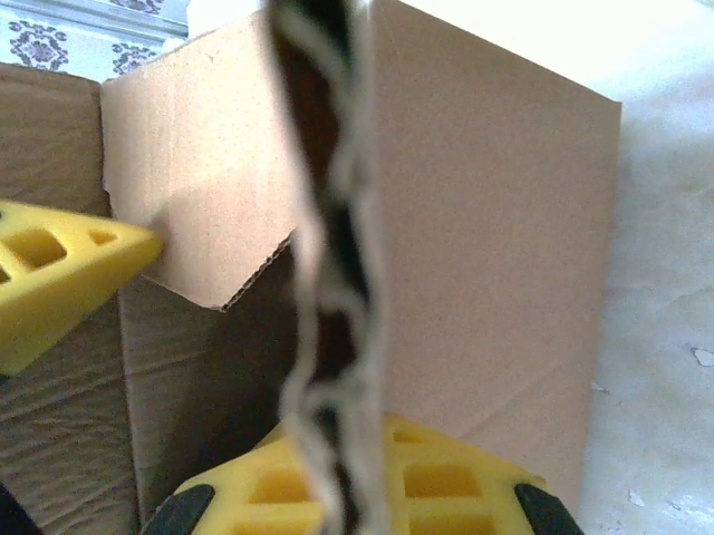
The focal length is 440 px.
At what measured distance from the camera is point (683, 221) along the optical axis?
186mm

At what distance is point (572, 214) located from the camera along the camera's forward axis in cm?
15.8

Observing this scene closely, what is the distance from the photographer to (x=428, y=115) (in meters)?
0.097

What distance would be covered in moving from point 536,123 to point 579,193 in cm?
4.3

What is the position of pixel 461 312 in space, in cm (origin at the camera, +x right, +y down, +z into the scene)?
(2.7, 1.1, 11.5)

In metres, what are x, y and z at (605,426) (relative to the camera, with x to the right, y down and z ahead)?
(0.124, 0.077, 0.218)

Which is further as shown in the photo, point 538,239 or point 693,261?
point 693,261

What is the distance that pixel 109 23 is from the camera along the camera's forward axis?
27.71 inches

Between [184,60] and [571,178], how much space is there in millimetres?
128

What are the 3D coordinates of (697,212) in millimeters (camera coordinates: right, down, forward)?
(142, -25, 181)

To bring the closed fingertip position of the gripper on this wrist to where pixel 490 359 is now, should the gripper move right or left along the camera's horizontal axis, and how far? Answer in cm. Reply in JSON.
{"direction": "right", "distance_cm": 3.9}

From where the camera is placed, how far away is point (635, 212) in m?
0.201

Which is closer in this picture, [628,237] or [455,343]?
[455,343]

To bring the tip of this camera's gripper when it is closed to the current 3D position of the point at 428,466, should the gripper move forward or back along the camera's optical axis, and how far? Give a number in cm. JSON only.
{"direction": "back", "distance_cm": 2.1}

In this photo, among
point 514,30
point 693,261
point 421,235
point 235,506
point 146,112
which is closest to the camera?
point 235,506

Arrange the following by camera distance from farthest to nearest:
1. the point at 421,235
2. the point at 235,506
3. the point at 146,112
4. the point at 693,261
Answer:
the point at 693,261
the point at 146,112
the point at 421,235
the point at 235,506

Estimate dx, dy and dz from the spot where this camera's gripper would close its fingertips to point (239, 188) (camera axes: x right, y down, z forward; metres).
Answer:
(-0.026, -0.054, 0.003)

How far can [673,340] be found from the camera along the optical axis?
0.629 ft

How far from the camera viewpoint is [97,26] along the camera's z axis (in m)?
0.699

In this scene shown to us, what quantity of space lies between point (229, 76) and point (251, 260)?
4.1cm

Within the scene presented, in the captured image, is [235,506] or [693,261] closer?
[235,506]

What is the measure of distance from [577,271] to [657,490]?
0.120m

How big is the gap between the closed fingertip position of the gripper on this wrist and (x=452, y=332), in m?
0.037

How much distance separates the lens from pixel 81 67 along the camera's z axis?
2.278ft

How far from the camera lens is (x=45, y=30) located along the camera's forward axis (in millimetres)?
666

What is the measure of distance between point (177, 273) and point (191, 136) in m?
0.036

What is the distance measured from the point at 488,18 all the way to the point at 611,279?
0.166 metres
